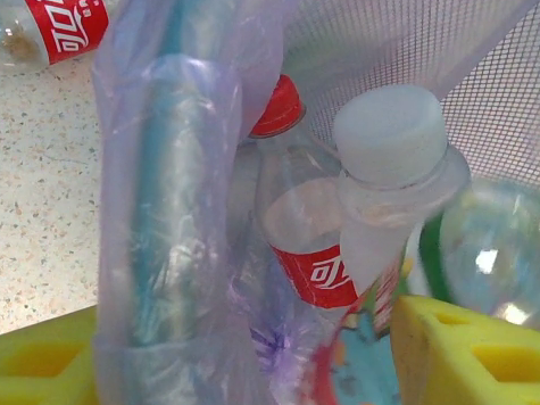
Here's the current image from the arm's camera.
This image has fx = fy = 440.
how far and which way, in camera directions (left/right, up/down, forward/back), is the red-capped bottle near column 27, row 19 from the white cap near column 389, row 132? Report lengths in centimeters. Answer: left 19.5, up 7.6, forward 11.4
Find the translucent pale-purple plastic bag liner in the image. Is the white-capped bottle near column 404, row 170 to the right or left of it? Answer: right
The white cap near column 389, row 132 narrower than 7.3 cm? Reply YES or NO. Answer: YES.
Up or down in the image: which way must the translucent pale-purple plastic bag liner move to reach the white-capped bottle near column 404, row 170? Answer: down
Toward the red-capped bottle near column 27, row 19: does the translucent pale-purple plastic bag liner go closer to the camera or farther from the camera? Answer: farther
